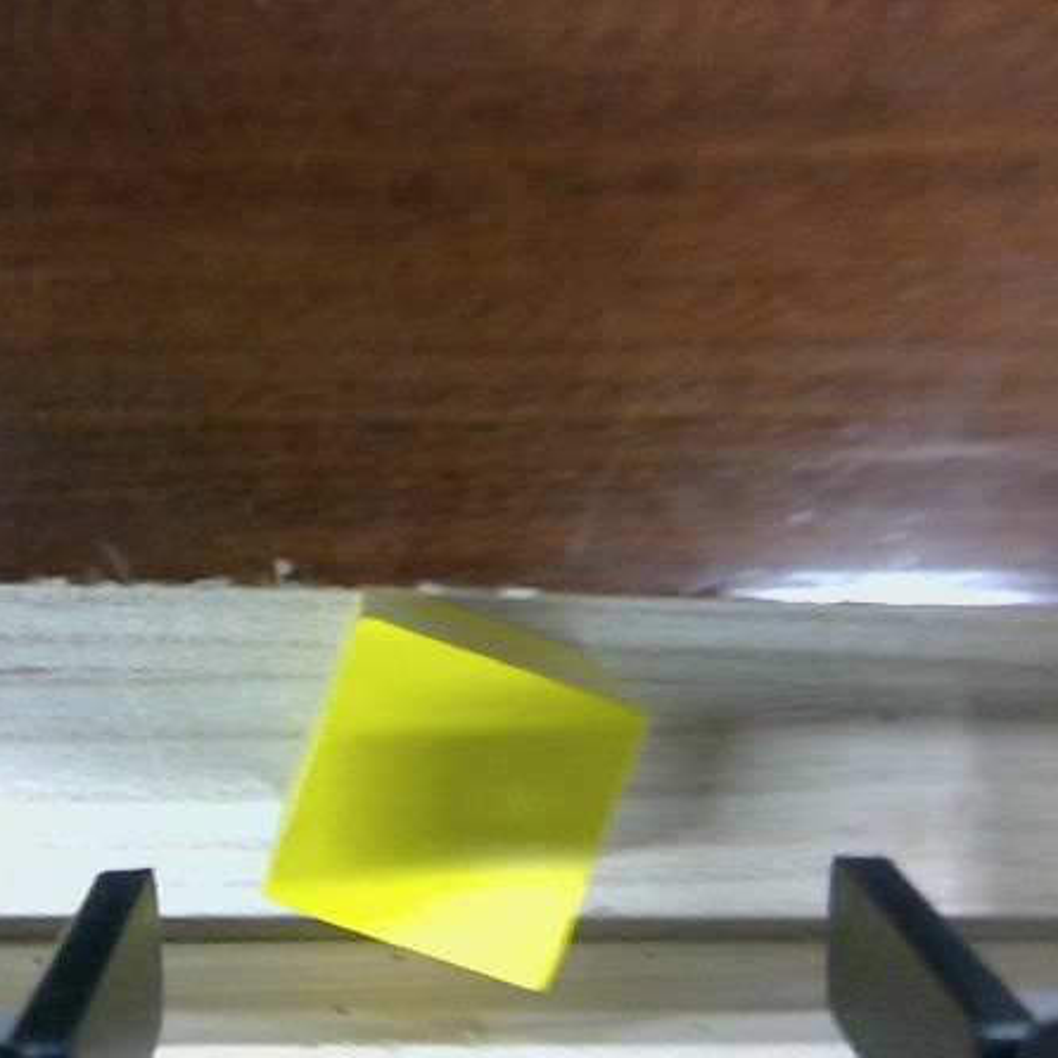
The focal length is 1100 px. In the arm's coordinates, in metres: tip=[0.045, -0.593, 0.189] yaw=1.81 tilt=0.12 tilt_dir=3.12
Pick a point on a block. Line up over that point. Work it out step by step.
Block: at (454, 798)
Going straight down, the gripper lands at: (469, 827)
Gap right in the image ≈ -0.003 m
Gap up in the image ≈ 0.006 m
Image right, in the arm's axes = (cos(yaw), sin(yaw)) = (cos(1.81), sin(1.81)) = (-0.237, 0.972)
Image up, in the arm's axes = (-sin(yaw), cos(yaw)) = (-0.972, -0.237)
Move = gap right × image right + gap up × image up = -0.003 × (-0.237, 0.972) + 0.006 × (-0.972, -0.237) = (-0.005, -0.004) m
Target = tip + move = (0.045, -0.593) + (-0.005, -0.004) = (0.040, -0.597) m
Distance to move = √((-0.005)² + (-0.004)²) = 0.006 m
Lined up already (within 0.02 m)? 0.006 < 0.02, so yes
